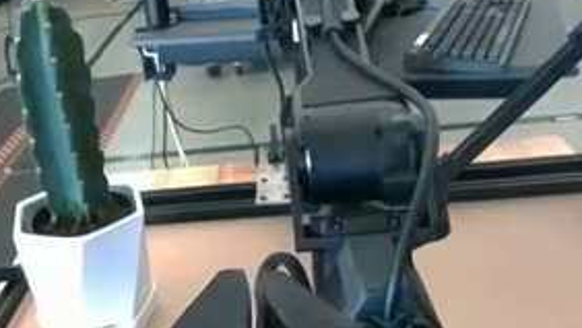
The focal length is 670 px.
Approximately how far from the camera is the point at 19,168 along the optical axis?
11.336ft

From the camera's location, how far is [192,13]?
1.45 meters

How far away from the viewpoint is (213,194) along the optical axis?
98.5cm

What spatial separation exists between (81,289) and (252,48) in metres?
0.79

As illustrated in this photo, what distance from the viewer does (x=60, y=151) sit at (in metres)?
0.62

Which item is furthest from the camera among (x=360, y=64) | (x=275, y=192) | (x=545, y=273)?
(x=275, y=192)

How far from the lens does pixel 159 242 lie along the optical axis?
895mm

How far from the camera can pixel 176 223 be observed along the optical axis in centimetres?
93.4

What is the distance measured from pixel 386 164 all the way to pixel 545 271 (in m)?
0.47

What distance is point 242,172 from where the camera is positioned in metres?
1.05

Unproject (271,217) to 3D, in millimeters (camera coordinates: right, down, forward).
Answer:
(-31, 75, 935)

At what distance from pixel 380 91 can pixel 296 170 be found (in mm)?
78

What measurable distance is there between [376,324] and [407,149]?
0.10 metres

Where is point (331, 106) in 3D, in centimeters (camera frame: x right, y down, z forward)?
(2.2, -3.4, 40.2)

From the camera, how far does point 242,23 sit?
54.88 inches

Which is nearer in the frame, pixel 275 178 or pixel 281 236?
pixel 281 236

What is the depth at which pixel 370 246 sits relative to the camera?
367mm

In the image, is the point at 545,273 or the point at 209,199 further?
the point at 209,199

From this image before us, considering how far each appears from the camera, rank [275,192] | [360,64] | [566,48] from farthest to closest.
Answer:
[275,192] → [566,48] → [360,64]

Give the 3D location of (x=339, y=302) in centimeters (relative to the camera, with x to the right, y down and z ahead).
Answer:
(2.4, 7.4, 36.1)

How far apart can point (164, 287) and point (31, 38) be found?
35.4cm

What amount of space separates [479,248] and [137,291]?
1.333 feet

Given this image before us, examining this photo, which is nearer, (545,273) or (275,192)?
(545,273)
